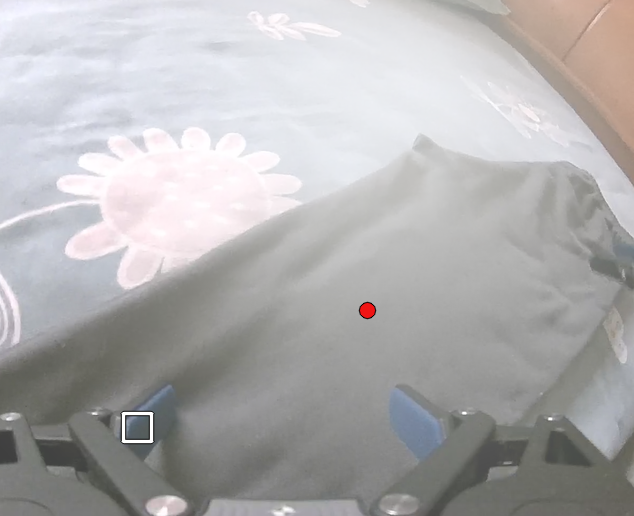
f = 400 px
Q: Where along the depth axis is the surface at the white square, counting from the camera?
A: 101 mm
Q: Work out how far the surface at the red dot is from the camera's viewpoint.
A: 204 mm
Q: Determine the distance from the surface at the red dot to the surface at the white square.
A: 132 mm
